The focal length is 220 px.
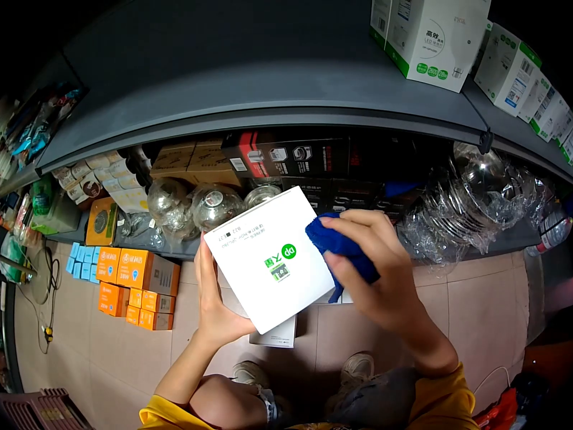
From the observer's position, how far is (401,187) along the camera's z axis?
0.37 meters

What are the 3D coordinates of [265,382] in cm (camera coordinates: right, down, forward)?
(-5.5, 48.4, 50.2)

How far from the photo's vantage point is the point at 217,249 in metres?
0.18

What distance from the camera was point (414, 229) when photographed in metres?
0.52

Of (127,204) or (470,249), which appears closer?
(470,249)

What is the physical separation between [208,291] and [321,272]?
0.12 m

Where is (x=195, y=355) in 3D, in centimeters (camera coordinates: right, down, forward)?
(-11.5, 18.1, 22.3)

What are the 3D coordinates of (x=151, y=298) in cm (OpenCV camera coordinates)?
(-42.4, 26.5, 56.6)

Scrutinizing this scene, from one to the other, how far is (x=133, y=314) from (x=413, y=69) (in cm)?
90.5

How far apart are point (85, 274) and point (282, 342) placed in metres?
0.72

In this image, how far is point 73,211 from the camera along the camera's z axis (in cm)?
64.9

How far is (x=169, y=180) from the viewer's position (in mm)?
517

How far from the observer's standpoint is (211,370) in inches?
22.57

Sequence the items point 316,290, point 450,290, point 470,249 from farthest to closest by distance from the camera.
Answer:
1. point 450,290
2. point 470,249
3. point 316,290

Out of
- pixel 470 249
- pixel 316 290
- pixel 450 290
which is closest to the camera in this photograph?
pixel 316 290

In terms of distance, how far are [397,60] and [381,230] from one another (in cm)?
26.6

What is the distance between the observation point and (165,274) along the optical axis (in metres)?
0.62

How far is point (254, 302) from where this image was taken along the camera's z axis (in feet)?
0.59

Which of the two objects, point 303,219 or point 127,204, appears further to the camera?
point 127,204

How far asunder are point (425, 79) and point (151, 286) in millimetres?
800

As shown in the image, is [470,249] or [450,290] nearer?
[470,249]

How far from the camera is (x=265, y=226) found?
20.0 centimetres

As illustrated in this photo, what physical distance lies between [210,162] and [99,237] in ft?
1.82
